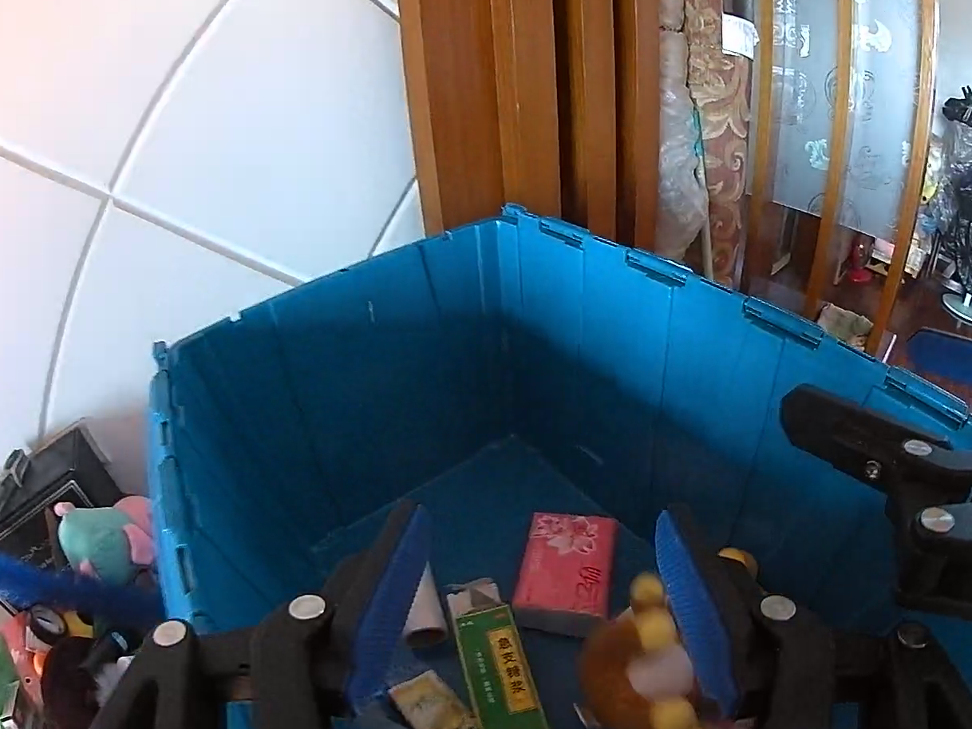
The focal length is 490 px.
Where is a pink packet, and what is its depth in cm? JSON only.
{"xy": [568, 574], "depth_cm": 43.0}
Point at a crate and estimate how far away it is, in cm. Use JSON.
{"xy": [346, 356], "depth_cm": 46.6}
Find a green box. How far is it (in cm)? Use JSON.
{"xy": [506, 683], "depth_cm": 35.0}
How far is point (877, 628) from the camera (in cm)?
29.8
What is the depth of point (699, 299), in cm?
35.7
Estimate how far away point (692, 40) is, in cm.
81.4
